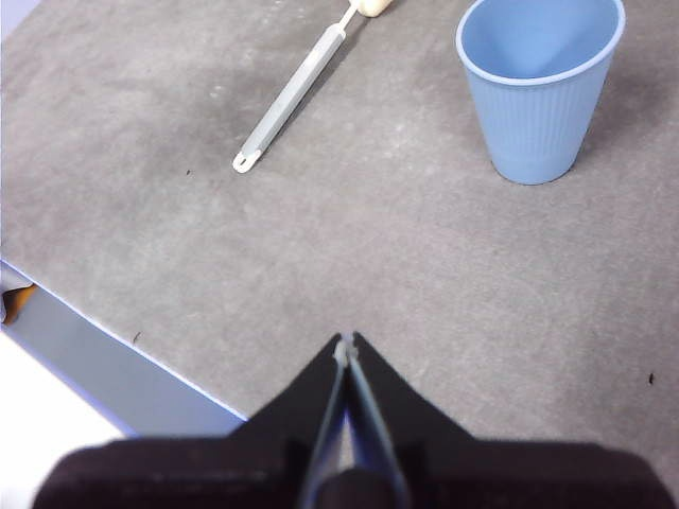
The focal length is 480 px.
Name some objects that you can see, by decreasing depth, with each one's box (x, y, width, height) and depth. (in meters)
gray handled utensil: [232, 3, 127, 170]; 0.427 m
blue plastic cup: [456, 0, 169, 185]; 0.307 m

